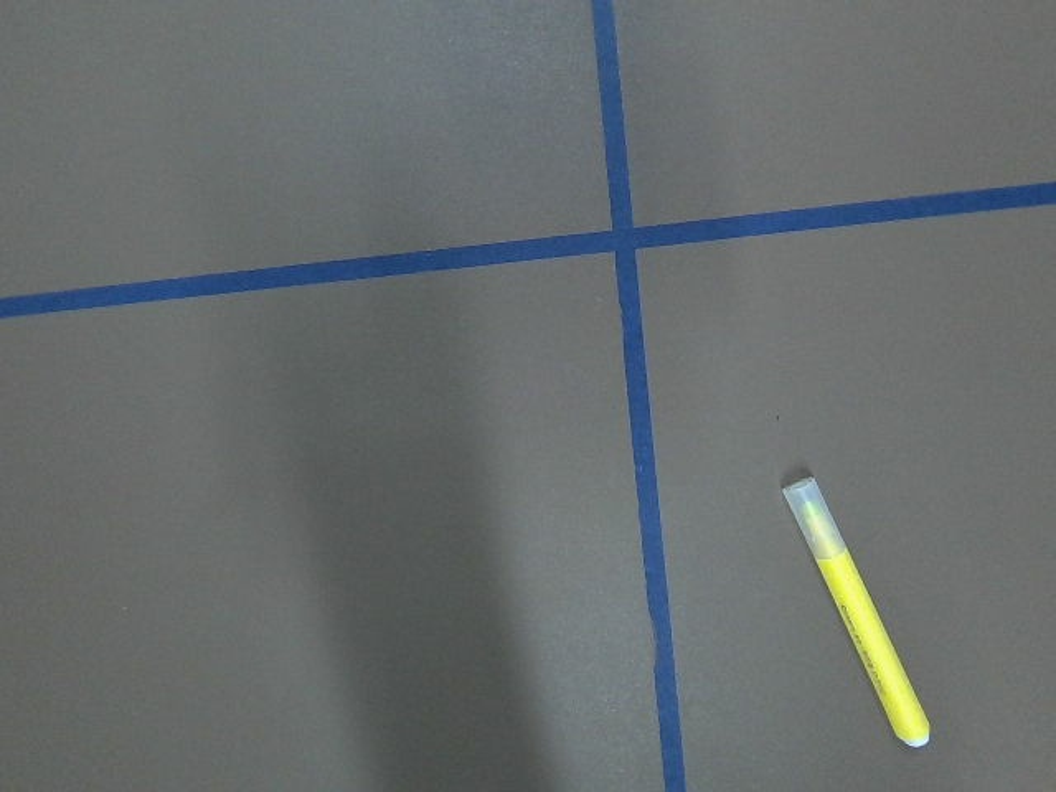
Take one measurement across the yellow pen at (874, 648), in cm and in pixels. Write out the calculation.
Actual span ≈ 13.5 cm
Edge pixels: (797, 483), (920, 746)
Span in the image = sqrt((920 - 797)^2 + (746 - 483)^2) = 290 px
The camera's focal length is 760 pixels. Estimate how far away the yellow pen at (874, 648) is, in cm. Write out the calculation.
Distance from the camera = focal length * actual span / span in the image = 760 * 13.5 / 290 = 35.4 cm
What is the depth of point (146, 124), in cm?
37.3
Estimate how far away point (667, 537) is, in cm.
36.7
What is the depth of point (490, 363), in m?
0.369
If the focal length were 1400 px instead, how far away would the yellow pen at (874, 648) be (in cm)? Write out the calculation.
Distance from the camera = focal length * actual span / span in the image = 1400 * 13.5 / 290 = 65.2 cm
